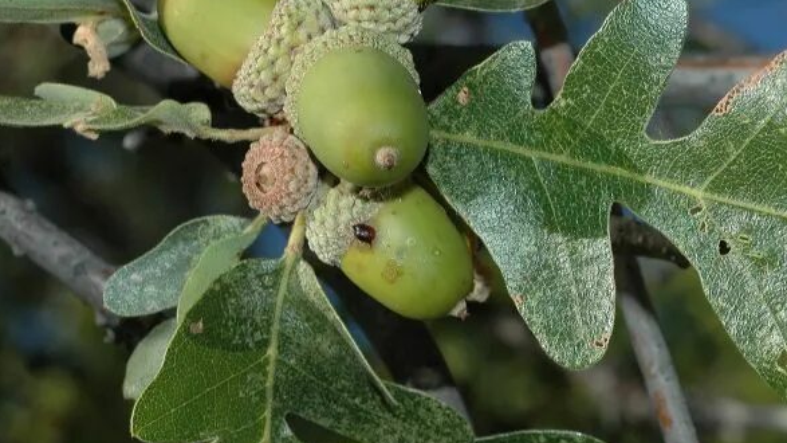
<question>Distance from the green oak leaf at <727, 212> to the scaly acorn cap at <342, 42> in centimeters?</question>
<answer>4.5 cm</answer>
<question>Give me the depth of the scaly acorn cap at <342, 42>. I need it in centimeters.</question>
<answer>22.7 cm</answer>
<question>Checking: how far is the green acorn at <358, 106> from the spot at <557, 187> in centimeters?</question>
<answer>2.7 cm</answer>
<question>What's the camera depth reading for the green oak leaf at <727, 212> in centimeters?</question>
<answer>23.4 cm</answer>
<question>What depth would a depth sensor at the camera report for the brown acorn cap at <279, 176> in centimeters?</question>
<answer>22.7 cm</answer>
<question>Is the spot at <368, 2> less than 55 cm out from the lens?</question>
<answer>Yes</answer>
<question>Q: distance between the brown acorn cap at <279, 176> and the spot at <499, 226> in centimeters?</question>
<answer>2.4 cm</answer>
